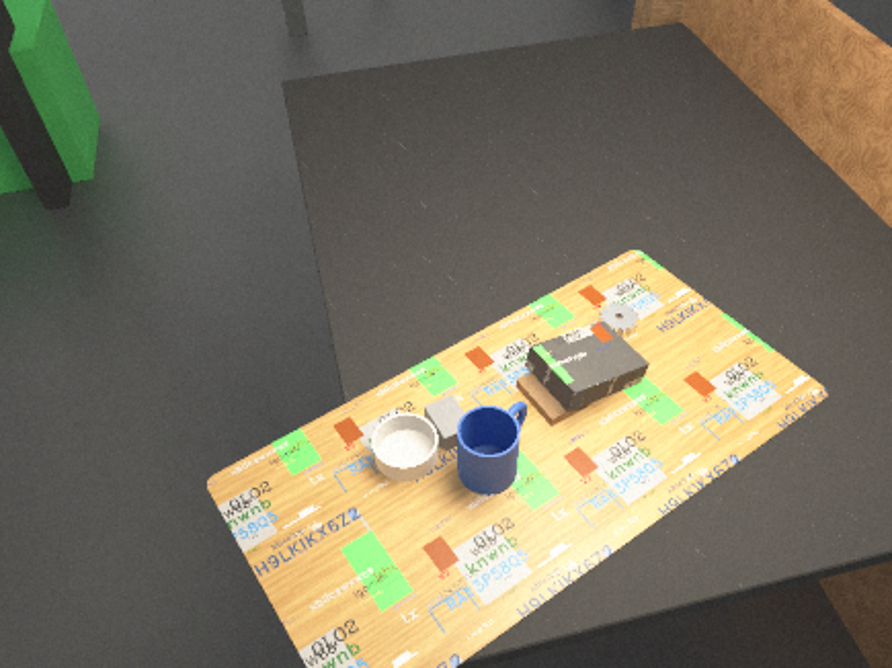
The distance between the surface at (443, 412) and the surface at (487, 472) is 106 mm.
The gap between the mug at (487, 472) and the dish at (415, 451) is 24 mm.
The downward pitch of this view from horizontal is 47°.
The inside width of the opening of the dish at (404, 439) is 68 mm.
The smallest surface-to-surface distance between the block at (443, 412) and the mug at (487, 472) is 11 mm.
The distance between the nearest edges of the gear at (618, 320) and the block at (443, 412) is 229 mm.
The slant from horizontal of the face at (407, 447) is 0°.
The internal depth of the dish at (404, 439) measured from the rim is 28 mm.
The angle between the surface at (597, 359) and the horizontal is 11°.
